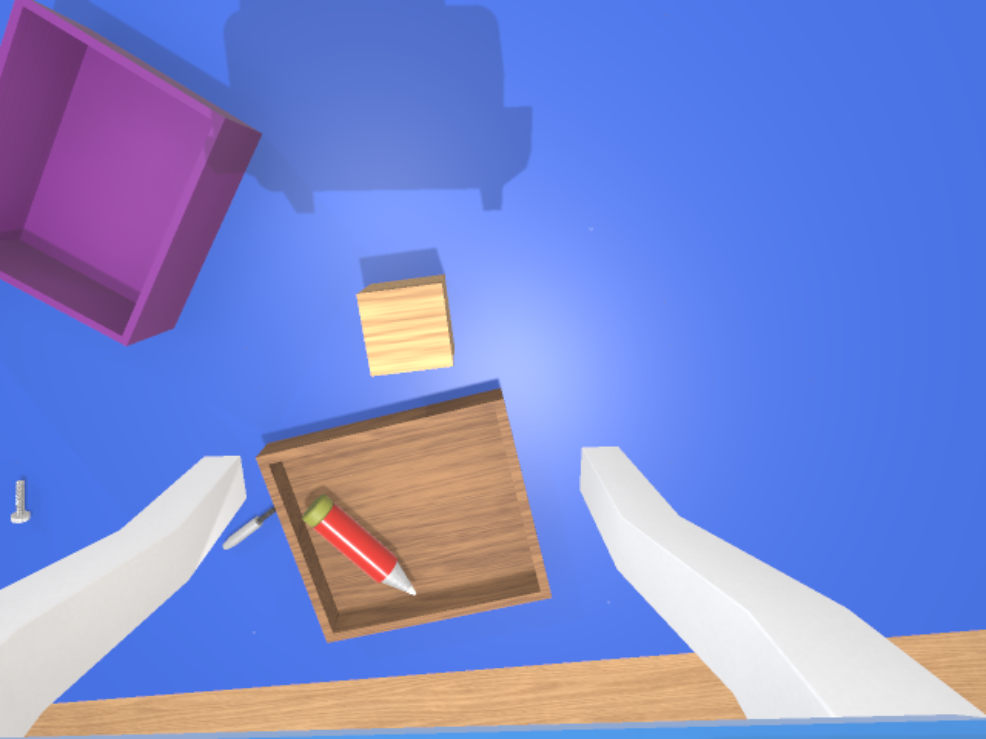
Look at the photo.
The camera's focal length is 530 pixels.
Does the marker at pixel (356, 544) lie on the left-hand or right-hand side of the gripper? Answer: left
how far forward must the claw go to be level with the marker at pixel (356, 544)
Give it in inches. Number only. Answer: 6.4
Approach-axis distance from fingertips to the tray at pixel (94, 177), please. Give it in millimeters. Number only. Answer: 186
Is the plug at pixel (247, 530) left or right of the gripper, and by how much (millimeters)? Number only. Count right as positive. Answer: -117
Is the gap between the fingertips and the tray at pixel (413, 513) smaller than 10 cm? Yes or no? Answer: no
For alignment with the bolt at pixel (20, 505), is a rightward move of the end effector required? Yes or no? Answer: no
